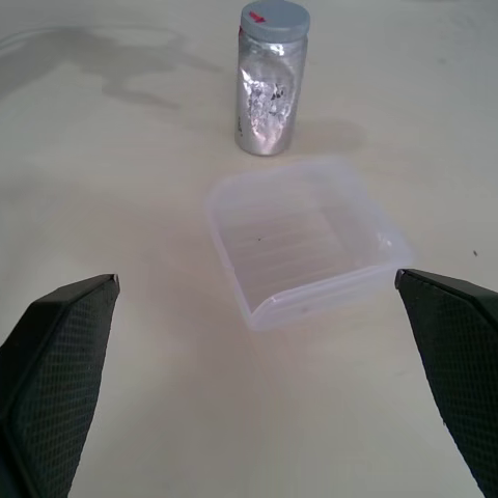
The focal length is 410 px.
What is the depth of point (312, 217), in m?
0.310
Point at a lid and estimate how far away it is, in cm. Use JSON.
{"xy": [274, 21], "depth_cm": 28.6}
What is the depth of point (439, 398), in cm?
8.4
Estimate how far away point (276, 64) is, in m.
0.299
